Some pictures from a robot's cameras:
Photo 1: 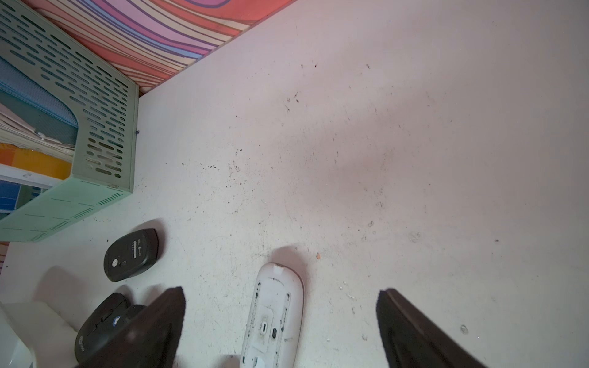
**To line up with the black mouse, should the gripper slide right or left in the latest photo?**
left

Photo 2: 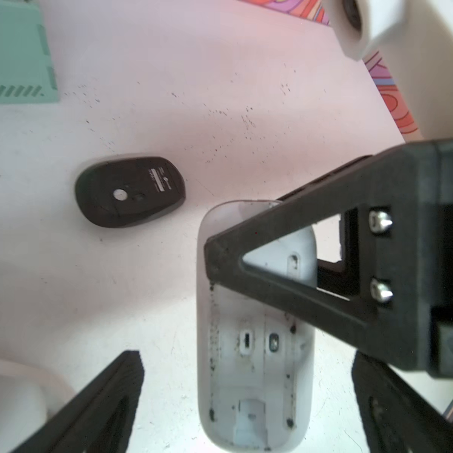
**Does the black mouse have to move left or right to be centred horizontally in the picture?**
right

